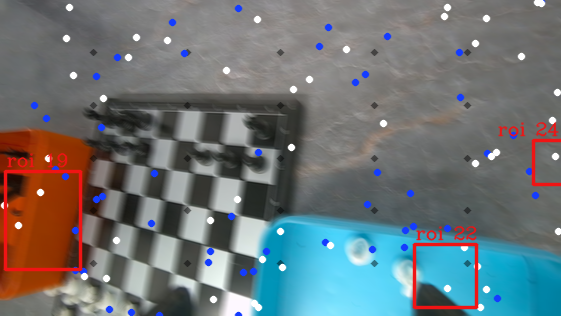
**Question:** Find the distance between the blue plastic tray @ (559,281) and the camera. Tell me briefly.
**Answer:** 13.2 cm or so.

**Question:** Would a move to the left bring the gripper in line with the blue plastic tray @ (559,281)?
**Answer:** No.

